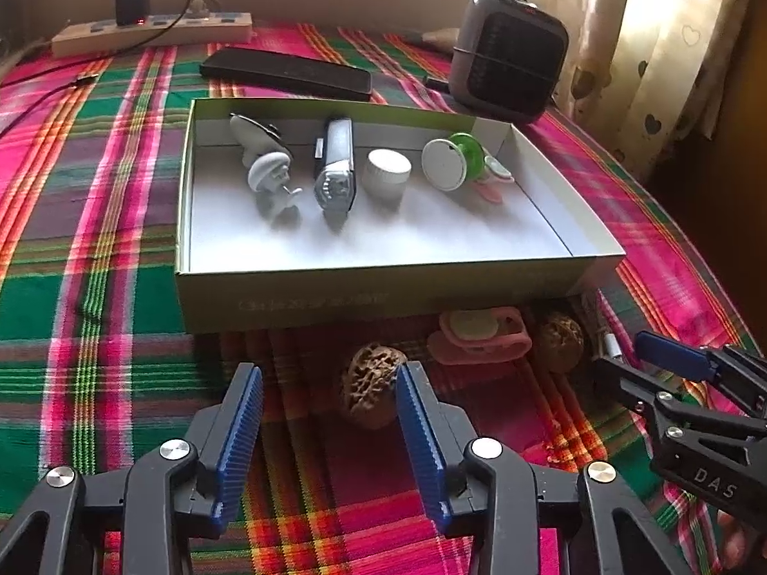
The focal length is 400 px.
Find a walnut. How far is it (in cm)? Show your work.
Pixel: (368, 378)
Edge pixels: (363, 427), (378, 343)
Size in the image = √((378 − 363)² + (427 − 343)²) = 85 px
Physical size ≈ 2.9 cm
Depth = focal length × physical size ÷ size in the image = 400 × 2.9 ÷ 85 = 13.6 cm
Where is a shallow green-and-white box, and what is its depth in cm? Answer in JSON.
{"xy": [340, 277], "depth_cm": 14.1}
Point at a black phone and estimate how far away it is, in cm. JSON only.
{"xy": [257, 67], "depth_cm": 32.6}
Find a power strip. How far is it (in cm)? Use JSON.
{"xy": [225, 27], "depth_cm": 38.9}
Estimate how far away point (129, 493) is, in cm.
6.1
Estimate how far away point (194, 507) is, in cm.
6.5
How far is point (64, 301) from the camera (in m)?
0.150
